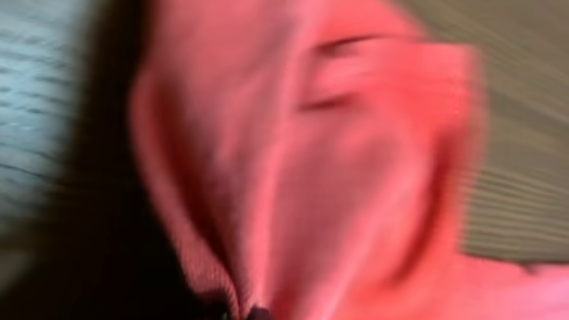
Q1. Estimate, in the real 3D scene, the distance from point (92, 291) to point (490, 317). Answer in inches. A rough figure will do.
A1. 9 in

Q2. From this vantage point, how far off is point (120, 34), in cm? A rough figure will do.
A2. 13 cm

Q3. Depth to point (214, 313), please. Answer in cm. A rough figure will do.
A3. 9 cm

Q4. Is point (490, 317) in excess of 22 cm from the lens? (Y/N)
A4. Y

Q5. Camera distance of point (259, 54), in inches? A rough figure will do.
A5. 5 in

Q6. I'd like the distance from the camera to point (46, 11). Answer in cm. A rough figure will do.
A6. 11 cm

